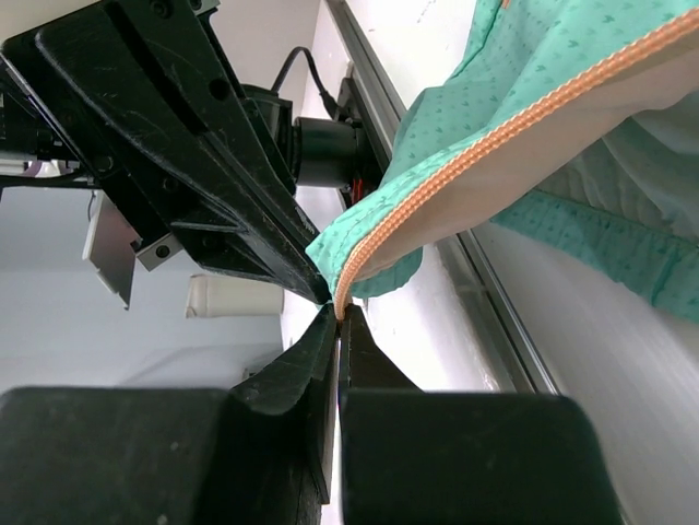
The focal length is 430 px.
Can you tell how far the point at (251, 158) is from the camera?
~5.9 inches
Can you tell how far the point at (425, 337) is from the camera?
~11.5 inches
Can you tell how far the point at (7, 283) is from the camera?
~66.1 inches
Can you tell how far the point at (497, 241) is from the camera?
~8.7 inches
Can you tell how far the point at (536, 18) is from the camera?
~7.1 inches
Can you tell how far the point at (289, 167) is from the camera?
~14.6 inches
